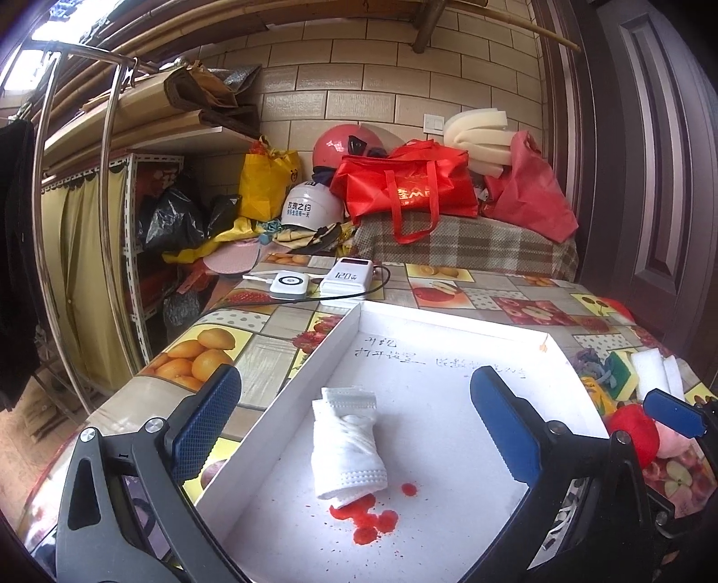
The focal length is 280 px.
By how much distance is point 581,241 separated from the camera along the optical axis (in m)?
0.70

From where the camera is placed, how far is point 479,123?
2.207 ft

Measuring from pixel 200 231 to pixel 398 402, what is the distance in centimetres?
81.6

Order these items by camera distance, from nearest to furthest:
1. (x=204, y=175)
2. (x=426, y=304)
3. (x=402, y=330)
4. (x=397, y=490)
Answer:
(x=397, y=490) < (x=402, y=330) < (x=426, y=304) < (x=204, y=175)

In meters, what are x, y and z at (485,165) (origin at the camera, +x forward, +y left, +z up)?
(0.766, -0.428, 0.419)

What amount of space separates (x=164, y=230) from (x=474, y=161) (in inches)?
40.62

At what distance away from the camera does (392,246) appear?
2.502 feet

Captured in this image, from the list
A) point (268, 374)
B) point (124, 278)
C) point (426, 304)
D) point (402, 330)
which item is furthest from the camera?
point (124, 278)

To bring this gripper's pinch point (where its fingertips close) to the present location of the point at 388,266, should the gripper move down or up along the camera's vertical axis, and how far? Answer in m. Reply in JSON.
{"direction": "up", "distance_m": 0.095}

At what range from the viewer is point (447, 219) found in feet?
2.37

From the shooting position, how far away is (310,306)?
0.40m

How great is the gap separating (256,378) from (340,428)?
4.71 inches

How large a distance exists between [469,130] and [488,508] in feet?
2.96

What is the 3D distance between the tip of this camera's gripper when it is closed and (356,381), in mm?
132

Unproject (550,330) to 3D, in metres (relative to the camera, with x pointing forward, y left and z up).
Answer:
(0.369, -0.321, -0.062)

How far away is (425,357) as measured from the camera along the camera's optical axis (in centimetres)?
29.7

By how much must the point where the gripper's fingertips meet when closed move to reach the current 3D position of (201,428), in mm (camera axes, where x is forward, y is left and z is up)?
(-59, 50, -9)

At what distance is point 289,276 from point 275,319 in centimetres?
13.6

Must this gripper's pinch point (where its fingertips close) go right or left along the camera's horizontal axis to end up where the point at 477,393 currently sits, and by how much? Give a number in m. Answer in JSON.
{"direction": "right", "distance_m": 0.050}

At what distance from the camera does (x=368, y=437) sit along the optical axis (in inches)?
6.31

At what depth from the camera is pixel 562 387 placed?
21.4 centimetres

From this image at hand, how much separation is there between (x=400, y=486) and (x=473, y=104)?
1.25 meters

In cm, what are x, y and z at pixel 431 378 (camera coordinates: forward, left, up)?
(26.3, -7.6, -8.6)

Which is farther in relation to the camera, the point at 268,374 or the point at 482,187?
the point at 482,187

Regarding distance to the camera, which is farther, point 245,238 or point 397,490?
point 245,238

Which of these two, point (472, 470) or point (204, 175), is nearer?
point (472, 470)

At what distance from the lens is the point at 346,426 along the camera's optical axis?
0.16 m
